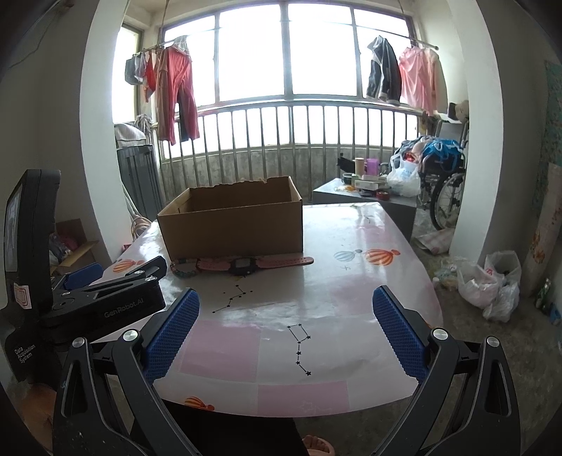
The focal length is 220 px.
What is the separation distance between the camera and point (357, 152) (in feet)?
5.81

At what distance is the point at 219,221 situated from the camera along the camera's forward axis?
367 millimetres

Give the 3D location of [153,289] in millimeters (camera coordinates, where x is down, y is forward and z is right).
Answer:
(36, 111, -82)

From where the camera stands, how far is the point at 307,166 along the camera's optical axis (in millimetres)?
1857

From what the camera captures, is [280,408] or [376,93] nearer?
[280,408]

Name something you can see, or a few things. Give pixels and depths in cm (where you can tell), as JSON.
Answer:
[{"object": "wheelchair", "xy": [446, 185], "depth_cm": 111.5}, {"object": "box", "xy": [233, 224], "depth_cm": 37.2}, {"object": "bracelet", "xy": [184, 270]}, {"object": "watch", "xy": [245, 264], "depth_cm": 36.5}]

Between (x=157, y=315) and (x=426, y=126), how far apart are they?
2.27 meters

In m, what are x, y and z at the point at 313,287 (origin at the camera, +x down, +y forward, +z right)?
(0.088, 0.327, 0.041)

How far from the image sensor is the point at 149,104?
1.61 meters

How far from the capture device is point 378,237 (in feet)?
1.49

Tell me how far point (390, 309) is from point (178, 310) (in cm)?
8.9

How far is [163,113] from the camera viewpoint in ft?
3.78

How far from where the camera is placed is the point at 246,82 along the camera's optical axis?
5.348 feet

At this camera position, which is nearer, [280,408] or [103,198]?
[280,408]

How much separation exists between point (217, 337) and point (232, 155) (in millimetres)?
1829

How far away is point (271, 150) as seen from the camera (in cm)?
180.3

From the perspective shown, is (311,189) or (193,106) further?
(311,189)

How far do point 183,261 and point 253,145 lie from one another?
63.76 inches
